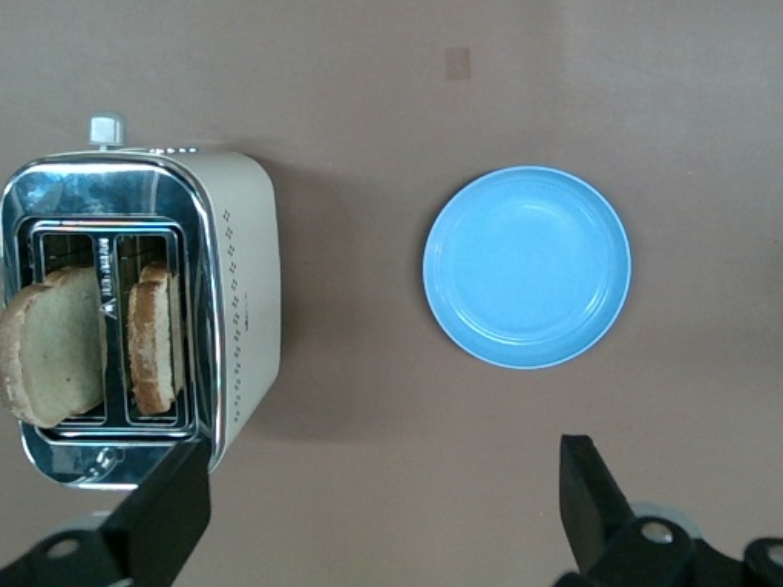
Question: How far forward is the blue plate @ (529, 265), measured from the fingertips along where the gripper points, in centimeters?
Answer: ~42.1 centimeters.

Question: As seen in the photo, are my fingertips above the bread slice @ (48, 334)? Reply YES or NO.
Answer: NO.

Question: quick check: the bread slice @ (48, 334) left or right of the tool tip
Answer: Left.

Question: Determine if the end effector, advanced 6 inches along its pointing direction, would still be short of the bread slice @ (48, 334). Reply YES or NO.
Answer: YES.

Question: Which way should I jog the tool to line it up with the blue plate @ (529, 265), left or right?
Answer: Right.

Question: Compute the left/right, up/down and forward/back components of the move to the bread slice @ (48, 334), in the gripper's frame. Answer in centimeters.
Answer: Left by 24.5 centimeters, then down by 3.2 centimeters, then forward by 23.0 centimeters.

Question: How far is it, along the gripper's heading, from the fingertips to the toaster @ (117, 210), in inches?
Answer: ~9.6 inches.

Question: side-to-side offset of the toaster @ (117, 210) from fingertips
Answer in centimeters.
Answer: Left by 20.1 centimeters.

